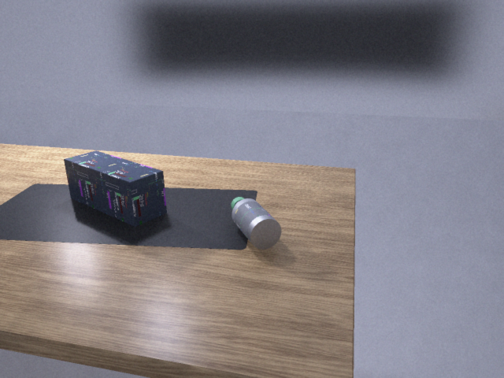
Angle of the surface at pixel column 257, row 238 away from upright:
0 deg
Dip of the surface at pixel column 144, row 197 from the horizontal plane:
90 deg
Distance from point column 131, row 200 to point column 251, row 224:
8.9 inches
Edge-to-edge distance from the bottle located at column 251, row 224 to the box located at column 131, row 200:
5.0 inches
